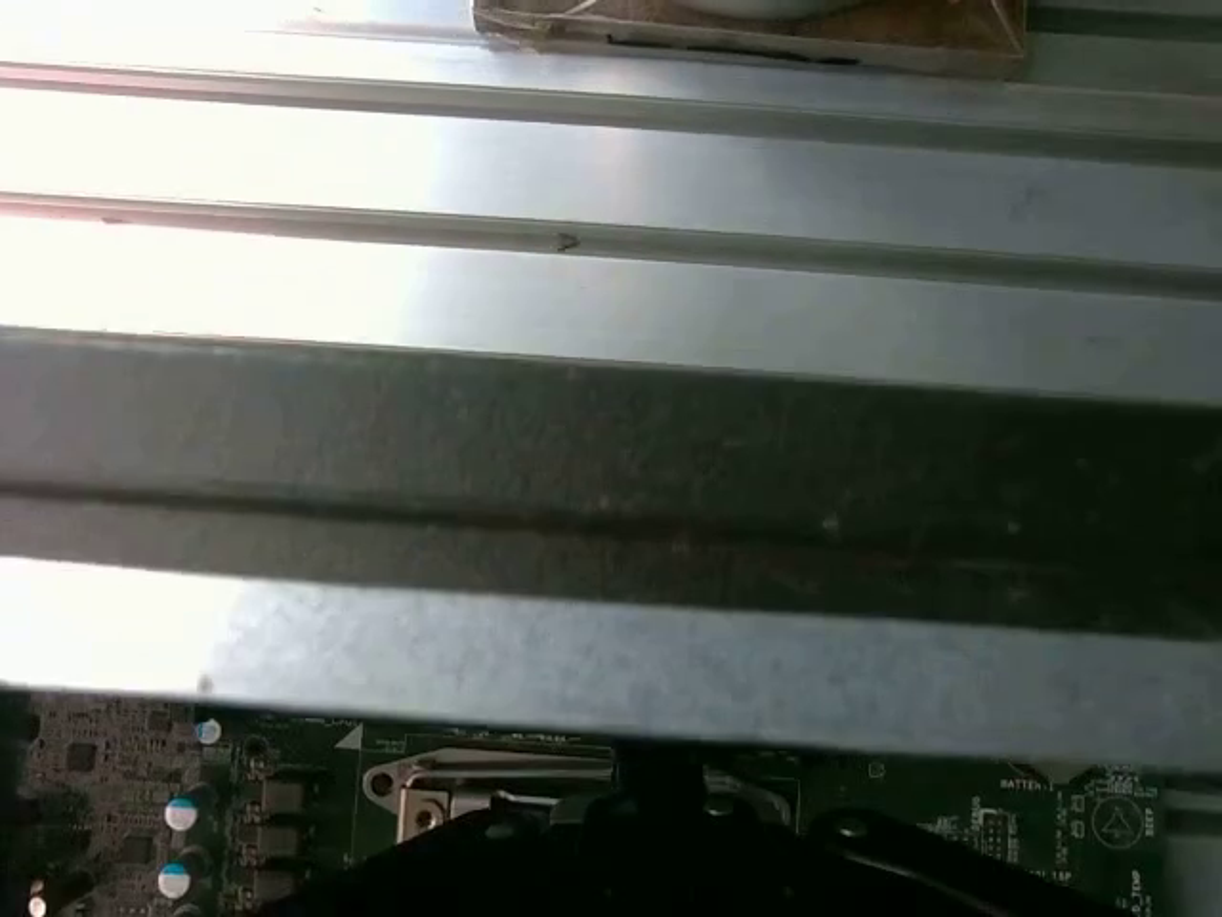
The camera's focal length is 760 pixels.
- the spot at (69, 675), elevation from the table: 172 millimetres
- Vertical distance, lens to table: 212 millimetres
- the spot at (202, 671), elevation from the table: 172 millimetres
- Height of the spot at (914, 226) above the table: 0 millimetres
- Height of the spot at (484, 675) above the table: 173 millimetres
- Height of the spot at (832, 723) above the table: 172 millimetres
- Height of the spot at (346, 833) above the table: 23 millimetres
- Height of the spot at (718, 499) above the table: 173 millimetres
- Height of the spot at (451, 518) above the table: 173 millimetres
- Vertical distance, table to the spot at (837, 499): 173 millimetres
